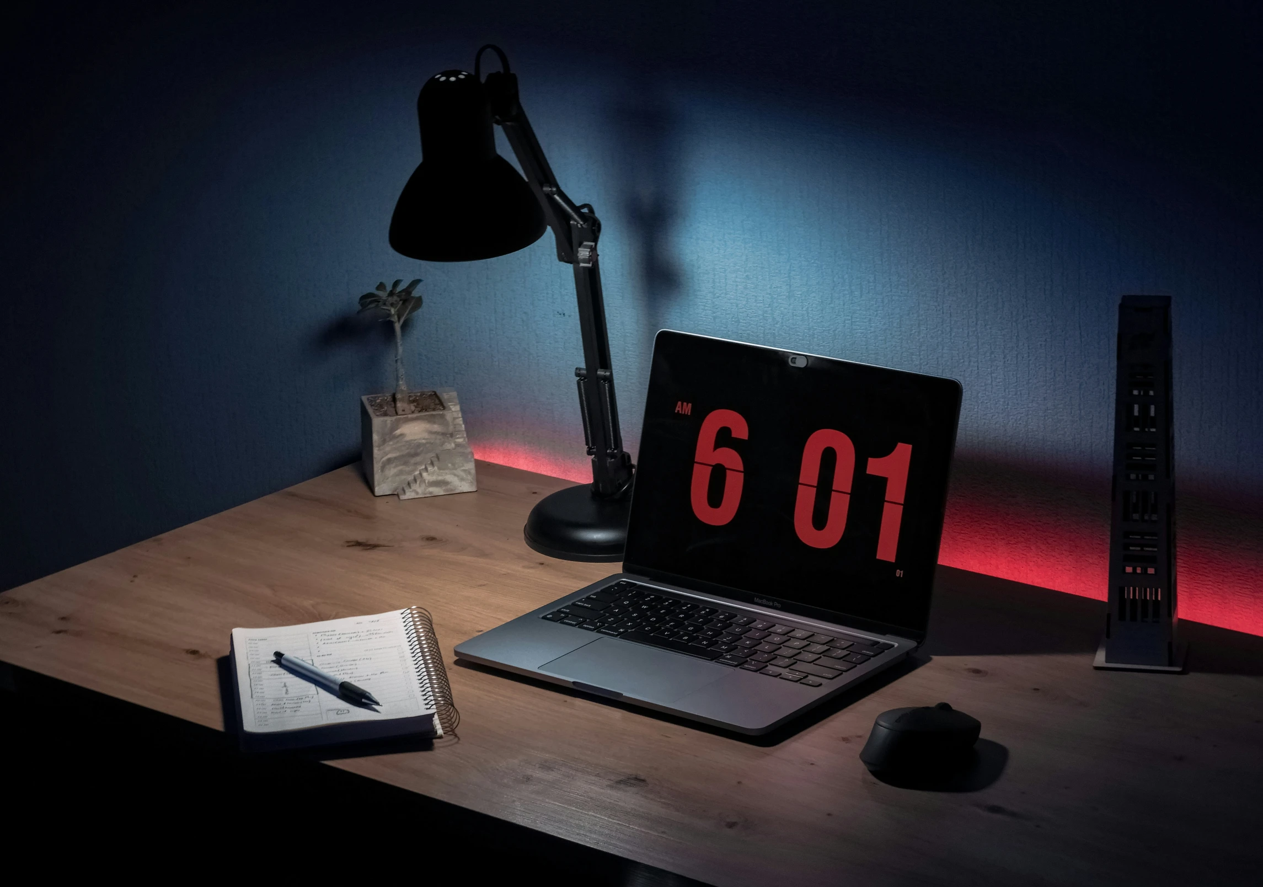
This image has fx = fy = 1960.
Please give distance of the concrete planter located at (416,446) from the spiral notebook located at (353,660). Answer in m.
0.41 metres
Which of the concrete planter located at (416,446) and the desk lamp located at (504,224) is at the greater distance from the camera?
The concrete planter
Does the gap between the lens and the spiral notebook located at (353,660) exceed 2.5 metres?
No
